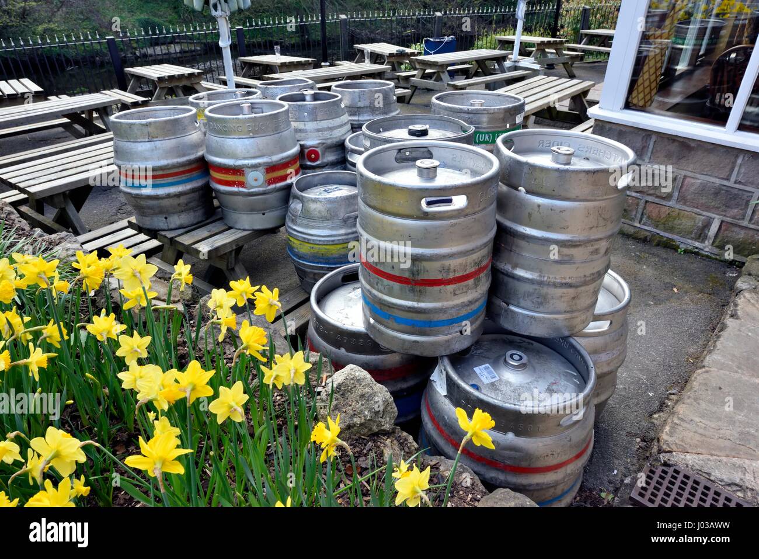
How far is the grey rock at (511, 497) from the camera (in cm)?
154.3
